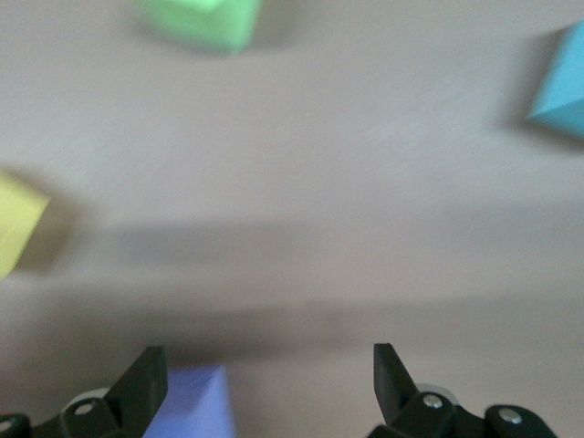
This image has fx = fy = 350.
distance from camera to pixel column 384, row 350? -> 5.5in
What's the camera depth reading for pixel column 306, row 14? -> 9.4in
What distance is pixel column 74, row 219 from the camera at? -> 10.3in
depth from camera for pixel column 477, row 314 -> 9.7in
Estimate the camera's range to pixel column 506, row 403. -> 10.1in
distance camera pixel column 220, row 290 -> 10.2in
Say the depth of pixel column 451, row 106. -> 9.3in
